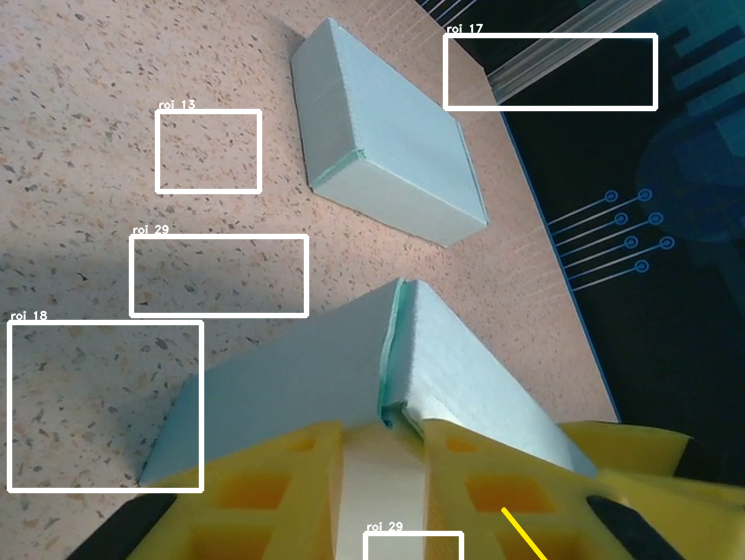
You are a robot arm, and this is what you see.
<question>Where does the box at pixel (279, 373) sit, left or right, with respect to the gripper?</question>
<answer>left</answer>
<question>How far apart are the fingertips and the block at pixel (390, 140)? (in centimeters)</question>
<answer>21.7 centimetres</answer>
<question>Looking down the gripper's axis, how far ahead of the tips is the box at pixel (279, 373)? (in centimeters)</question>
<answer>3.0 centimetres</answer>
